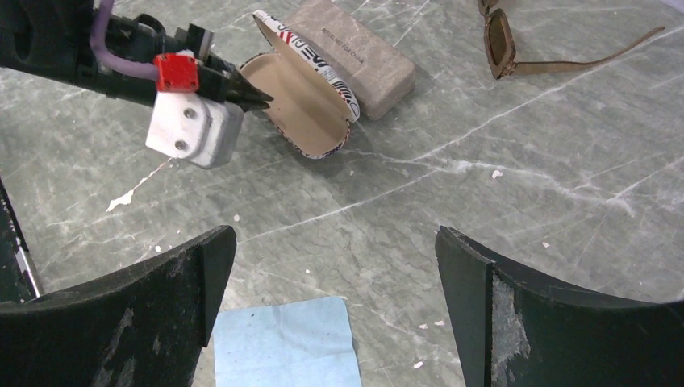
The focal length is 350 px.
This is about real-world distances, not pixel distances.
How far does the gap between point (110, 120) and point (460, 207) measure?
1.448 feet

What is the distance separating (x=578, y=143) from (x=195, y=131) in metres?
0.333

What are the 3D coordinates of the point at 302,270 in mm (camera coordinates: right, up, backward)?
(-45, -77, -342)

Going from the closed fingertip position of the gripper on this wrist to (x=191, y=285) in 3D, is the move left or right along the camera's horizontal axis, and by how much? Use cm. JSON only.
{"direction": "left", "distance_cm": 4.3}

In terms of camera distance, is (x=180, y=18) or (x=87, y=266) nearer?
(x=87, y=266)

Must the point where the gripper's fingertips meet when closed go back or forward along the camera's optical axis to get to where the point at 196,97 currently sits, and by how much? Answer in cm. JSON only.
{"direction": "forward", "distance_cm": 4.5}

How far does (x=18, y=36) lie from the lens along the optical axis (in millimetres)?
204

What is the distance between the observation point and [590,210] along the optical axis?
310 mm

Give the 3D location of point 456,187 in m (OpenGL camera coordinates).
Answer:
(0.105, 0.004, -0.339)

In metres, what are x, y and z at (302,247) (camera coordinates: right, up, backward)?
(-0.046, -0.055, -0.349)

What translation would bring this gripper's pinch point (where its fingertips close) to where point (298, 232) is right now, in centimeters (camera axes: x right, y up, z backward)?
(-4.4, -2.3, -20.5)

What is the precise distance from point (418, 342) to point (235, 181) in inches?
9.72

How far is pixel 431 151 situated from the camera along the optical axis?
1.163ft

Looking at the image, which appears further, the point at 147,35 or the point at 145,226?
the point at 145,226

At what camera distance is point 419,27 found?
0.402 meters

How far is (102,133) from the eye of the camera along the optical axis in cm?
44.3

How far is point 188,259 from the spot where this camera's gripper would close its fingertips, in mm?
60

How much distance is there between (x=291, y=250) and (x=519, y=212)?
0.220m

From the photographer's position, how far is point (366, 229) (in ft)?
1.125

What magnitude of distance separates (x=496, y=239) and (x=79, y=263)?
44.7 cm

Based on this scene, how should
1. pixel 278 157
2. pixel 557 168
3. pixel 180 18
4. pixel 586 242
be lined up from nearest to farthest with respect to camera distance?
pixel 586 242, pixel 557 168, pixel 278 157, pixel 180 18

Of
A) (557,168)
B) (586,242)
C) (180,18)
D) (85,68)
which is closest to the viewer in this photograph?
(85,68)

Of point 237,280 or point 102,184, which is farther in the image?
point 102,184

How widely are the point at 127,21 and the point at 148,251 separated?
0.784ft

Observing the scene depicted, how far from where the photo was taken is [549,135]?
1.106 feet

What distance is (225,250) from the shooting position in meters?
0.139

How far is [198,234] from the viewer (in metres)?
0.375
